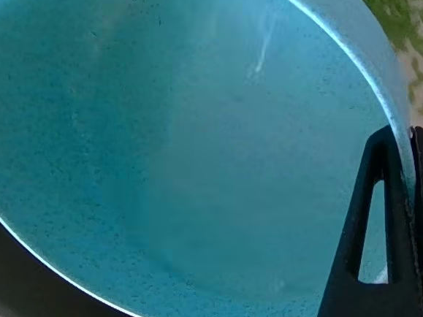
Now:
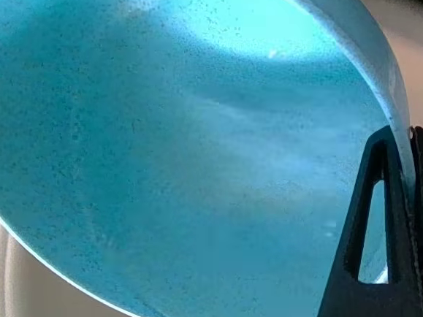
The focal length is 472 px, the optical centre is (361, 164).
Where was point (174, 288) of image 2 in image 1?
[186, 42]
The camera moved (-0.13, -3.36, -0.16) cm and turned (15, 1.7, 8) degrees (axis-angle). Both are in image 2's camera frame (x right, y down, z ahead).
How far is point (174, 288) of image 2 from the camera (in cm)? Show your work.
In image 1: (186, 42)
Lens distortion: small
With the camera's turn undone = (186, 42) rotated by (-15, -1.7, -8) degrees = (168, 193)
Shift in y = 193 - 288 = -95 px
Pixels from centre = 193 - 164 = 29 px
Depth = (focal length * move down - pixels from centre * move ahead) / shift = (472 * (-3.36) - 29 * (-0.16)) / (-95) = (-1585.92 - (-4.64)) / (-95) = -1581.28 / (-95) = 16.6 cm
